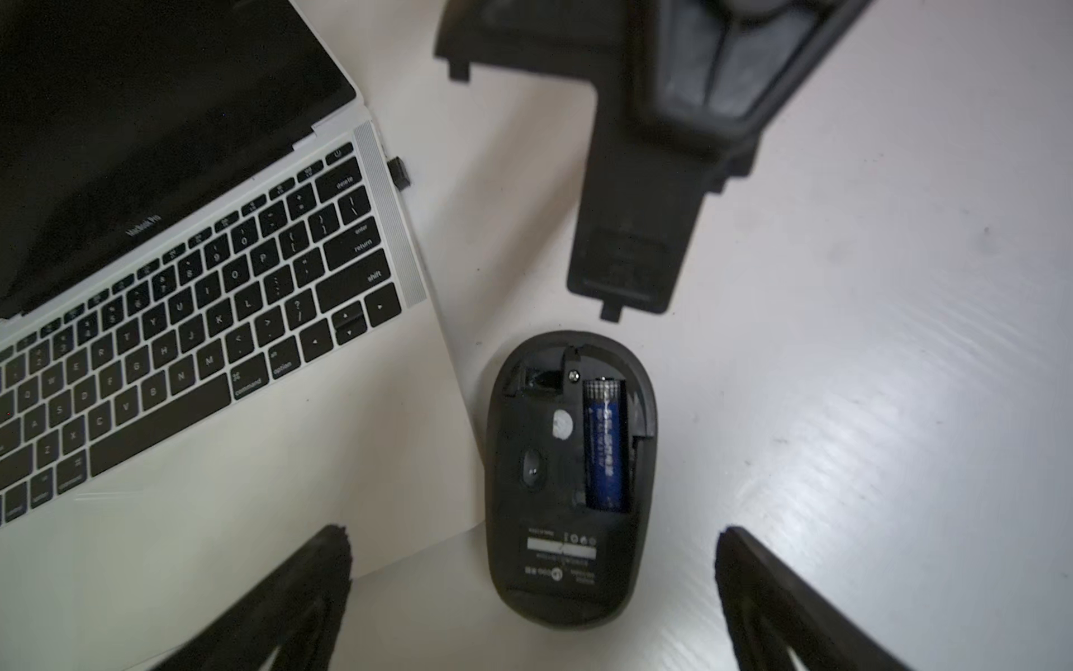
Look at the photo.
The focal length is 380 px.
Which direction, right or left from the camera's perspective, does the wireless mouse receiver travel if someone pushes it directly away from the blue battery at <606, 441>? Left.
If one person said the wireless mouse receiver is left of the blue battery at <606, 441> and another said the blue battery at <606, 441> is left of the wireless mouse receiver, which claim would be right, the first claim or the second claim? The first claim.
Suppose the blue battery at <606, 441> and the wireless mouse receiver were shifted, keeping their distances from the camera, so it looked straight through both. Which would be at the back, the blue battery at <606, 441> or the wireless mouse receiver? The wireless mouse receiver.
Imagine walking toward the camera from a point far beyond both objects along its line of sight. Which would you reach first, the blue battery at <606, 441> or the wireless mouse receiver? The wireless mouse receiver.
